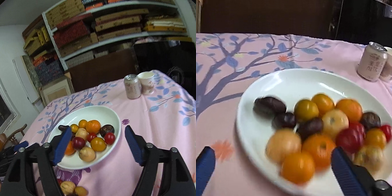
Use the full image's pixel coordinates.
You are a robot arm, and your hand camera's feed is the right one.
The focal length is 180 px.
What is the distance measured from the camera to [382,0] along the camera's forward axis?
113.2cm

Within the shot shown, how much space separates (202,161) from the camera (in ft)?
0.270

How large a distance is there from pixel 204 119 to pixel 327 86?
0.234 meters

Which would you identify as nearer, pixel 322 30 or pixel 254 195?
pixel 254 195

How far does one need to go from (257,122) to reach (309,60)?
0.835ft

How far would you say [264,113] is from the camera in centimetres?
27.0

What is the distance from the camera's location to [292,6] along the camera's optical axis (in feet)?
3.267

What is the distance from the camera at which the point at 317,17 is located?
1057mm

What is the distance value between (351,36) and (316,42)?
64.4 cm

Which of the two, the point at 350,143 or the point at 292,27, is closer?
the point at 350,143

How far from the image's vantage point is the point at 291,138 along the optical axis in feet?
0.674

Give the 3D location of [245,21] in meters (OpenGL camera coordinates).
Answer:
(-0.289, 0.473, -0.985)

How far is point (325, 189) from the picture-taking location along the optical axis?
0.191m

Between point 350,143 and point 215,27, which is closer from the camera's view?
point 350,143

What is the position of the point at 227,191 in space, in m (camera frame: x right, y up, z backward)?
(-0.075, -0.108, -0.174)

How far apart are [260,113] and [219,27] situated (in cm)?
92.5

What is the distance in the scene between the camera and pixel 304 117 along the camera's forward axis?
0.809 feet
